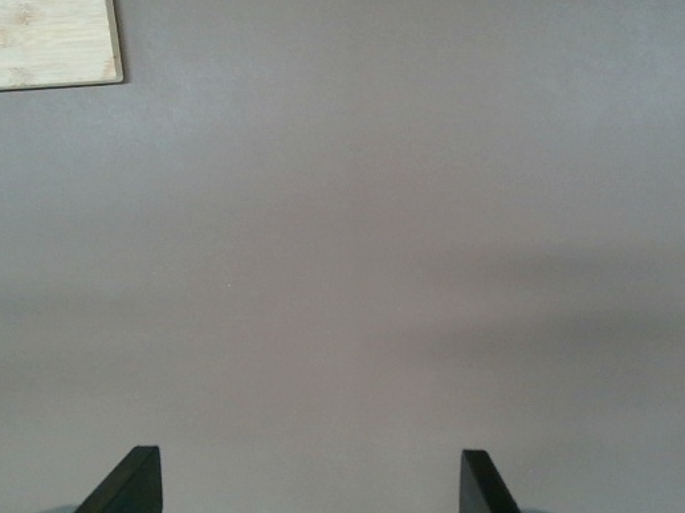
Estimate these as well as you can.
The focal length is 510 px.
### what depth is point (349, 60) at
Use centimeters. Digits only.
52.3

### whether point (431, 452) is farther from the viewer than point (341, 88)
Return a boolean.
True

### In this picture, how far from the camera is point (406, 137), in centimeters? Digits only.
53.8

### From where this photo was taken, how far away is point (681, 428), in centimeters? Digits only.
60.1

### Estimate how far from the lens point (266, 163) is. Use centimeters. Digits only.
54.7

